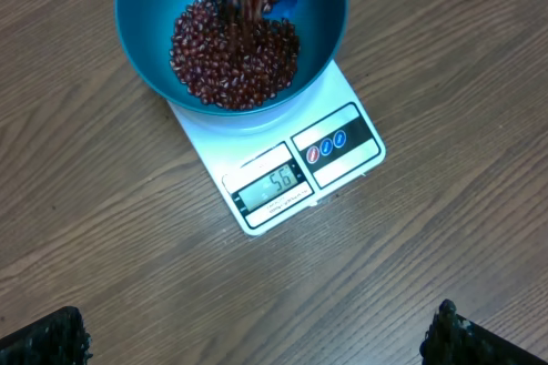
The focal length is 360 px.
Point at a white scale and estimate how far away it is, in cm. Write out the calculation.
Pixel: (285, 153)
Opposite edges: (210, 172), (354, 92)
Size in the image = √((354 - 210)² + (172 - 92)²) = 165 px
Actual size ≈ 15.3 cm
Depth = focal length · actual size / size in the image = 360 · 15.3 / 165 = 33.4 cm
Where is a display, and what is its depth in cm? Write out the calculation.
Pixel: (280, 181)
Opposite edges: (244, 201), (293, 173)
Size in the image = √((293 - 244)² + (201 - 173)²) = 56 px
Actual size ≈ 5.2 cm
Depth = focal length · actual size / size in the image = 360 · 5.2 / 56 = 33.4 cm
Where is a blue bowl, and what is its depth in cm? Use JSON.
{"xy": [146, 17], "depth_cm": 29.2}
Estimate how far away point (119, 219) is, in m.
0.347
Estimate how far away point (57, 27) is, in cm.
36.3
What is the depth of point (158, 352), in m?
0.338
